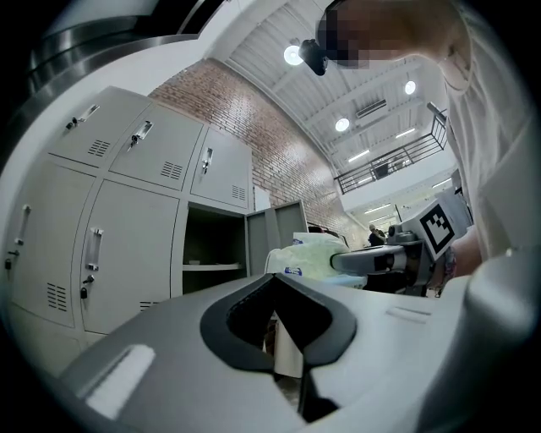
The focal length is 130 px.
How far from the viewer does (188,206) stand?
1.357 ft

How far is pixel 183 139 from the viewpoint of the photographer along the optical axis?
1.418 feet

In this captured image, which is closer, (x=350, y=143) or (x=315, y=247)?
(x=315, y=247)

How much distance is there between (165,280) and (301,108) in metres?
4.664

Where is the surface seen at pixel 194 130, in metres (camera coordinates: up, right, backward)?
(0.401, -0.360, -0.487)

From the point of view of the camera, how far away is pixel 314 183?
8.770 ft

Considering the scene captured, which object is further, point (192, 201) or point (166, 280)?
point (192, 201)

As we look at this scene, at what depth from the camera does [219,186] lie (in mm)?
510

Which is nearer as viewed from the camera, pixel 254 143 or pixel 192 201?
pixel 192 201

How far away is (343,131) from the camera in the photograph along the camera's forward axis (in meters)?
3.670

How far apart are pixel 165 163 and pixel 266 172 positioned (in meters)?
1.282

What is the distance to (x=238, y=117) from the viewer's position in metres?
1.517

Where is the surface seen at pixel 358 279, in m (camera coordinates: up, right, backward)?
(-0.084, 0.115, -0.137)

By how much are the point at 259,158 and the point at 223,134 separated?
967 mm

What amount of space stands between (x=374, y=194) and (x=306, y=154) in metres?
2.438

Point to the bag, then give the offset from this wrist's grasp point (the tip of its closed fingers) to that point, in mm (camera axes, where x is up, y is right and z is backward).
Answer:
[312,254], offset (-7, 54, -72)

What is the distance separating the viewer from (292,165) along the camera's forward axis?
2.162 metres

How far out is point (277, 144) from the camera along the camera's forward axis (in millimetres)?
2054
